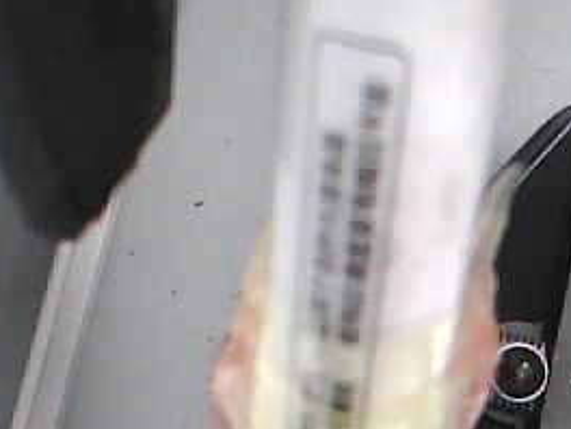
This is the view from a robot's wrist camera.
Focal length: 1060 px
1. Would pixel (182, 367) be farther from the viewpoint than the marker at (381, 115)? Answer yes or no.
Yes
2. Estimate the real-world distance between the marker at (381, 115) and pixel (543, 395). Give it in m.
Approx. 0.852 metres
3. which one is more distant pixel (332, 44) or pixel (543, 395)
Pixel (543, 395)
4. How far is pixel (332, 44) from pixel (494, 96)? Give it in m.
Approx. 0.012 metres
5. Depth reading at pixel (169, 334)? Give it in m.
Approx. 1.099 metres
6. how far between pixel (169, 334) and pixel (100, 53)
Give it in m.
Approx. 1.037 metres
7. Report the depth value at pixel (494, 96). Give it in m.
Approx. 0.068 metres
